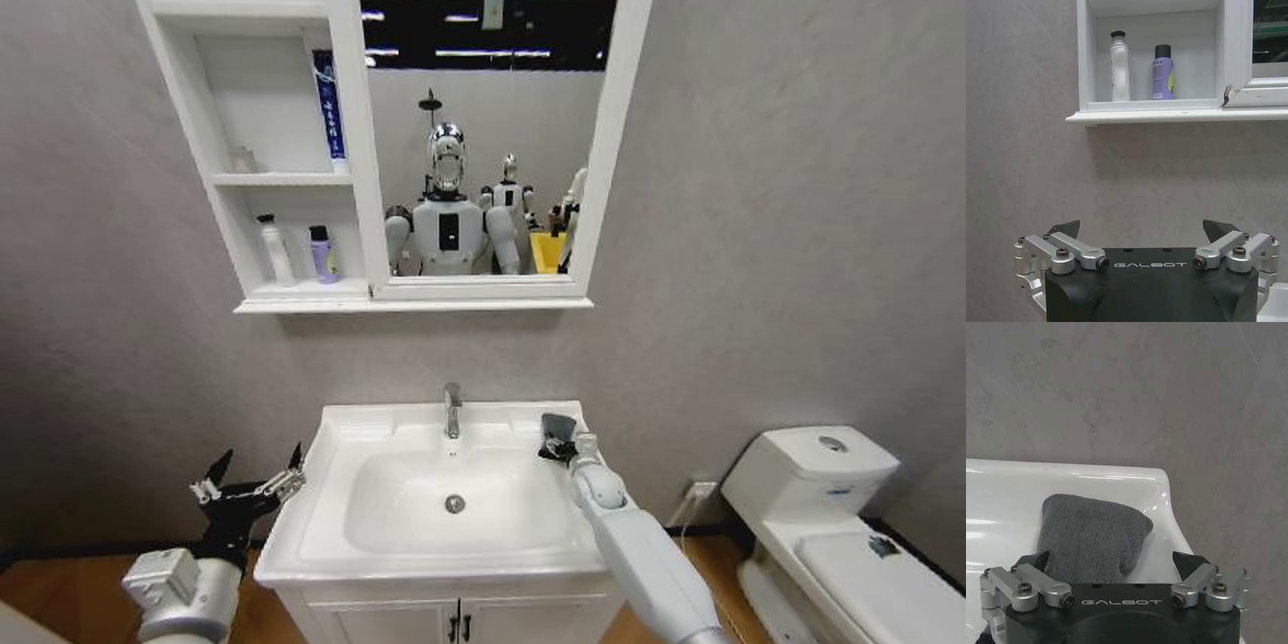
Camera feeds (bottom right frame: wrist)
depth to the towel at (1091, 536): 22.3 cm
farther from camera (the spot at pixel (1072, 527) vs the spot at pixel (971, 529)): the spot at pixel (971, 529)
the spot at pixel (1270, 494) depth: 38.8 cm
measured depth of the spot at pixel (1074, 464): 30.6 cm
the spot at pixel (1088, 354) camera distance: 26.4 cm
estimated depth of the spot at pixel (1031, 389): 26.8 cm
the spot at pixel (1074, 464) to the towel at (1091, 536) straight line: 10.7 cm
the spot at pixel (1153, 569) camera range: 24.6 cm
